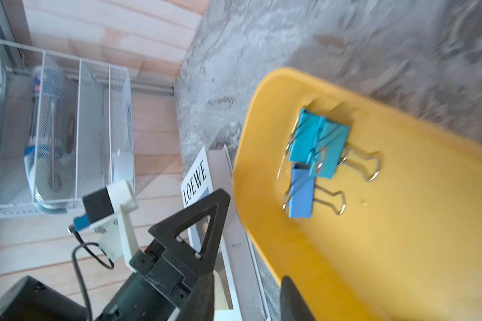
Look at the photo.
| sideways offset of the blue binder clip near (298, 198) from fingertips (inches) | right by 2.1 |
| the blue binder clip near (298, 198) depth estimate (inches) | 9.9 |
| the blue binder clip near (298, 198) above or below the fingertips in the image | above |
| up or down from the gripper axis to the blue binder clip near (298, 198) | down |
